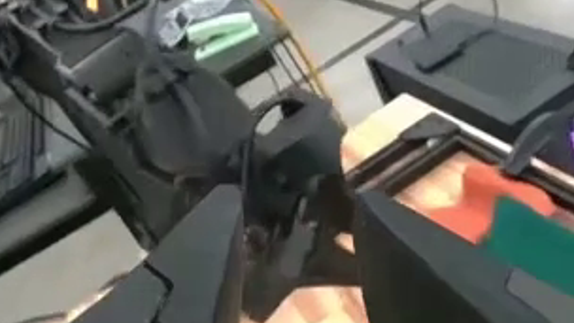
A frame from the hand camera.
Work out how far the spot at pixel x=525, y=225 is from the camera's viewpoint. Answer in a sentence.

Looking through the camera, the spot at pixel x=525, y=225 is about 24.1 in away.

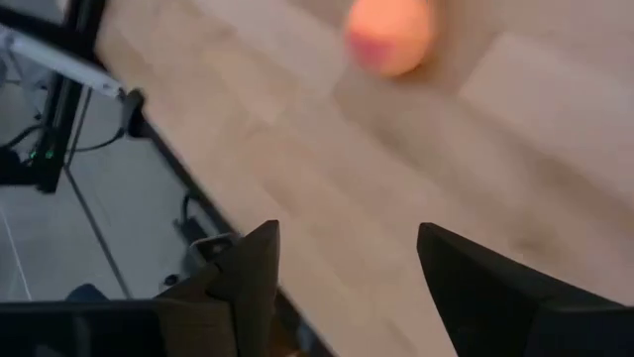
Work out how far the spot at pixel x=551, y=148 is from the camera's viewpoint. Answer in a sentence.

Looking through the camera, the spot at pixel x=551, y=148 is about 6.6 in away.

